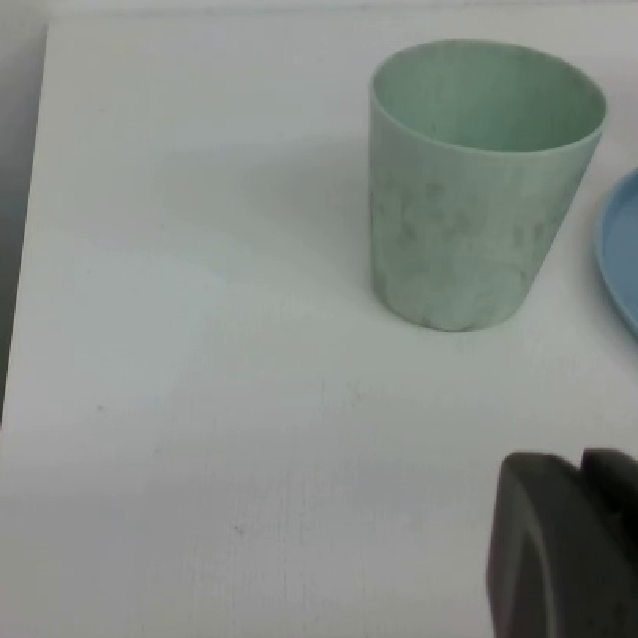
> Measure the width of the pale green cup from the image. Tell me briefly.
The physical width of the pale green cup comes out to 0.071m.
> Whats the length of the pale green cup
Tell me briefly.
Measured end to end, the pale green cup is approximately 0.109m.
